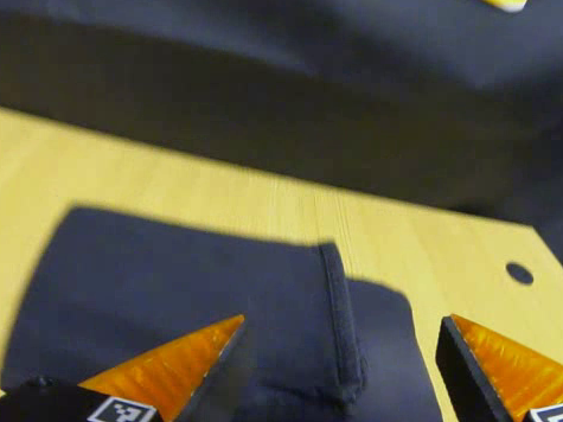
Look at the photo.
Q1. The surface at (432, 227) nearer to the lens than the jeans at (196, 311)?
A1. no

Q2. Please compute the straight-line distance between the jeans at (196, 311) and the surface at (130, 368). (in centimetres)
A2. 22.7 cm

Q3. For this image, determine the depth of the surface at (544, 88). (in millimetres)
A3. 360 mm

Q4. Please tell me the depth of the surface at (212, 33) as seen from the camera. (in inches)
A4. 13.3 in

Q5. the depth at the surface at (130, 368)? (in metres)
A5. 0.113 m

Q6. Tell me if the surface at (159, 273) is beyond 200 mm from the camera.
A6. yes

